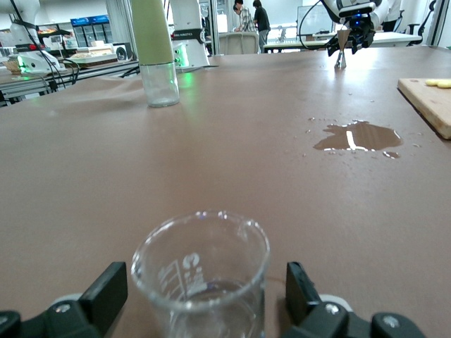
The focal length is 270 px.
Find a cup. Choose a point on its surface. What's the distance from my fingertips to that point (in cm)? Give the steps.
Where the fingertips would meet: pixel (209, 269), depth ≈ 16.4 cm
Cup: pixel (199, 267), depth ≈ 16.7 cm
Ahead = object depth - fingertip depth = 16.7 - 16.4 = 0.3 cm
Right of the fingertips ≈ -0.6 cm
Down from the fingertips ≈ 0.0 cm
Straight-line distance = √(ahead² + right² + down²) = √(0.3² + (-0.6)² + 0.0²) = 0.7 cm
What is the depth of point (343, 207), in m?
0.213
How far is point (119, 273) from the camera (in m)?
0.138
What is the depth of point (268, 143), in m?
0.343
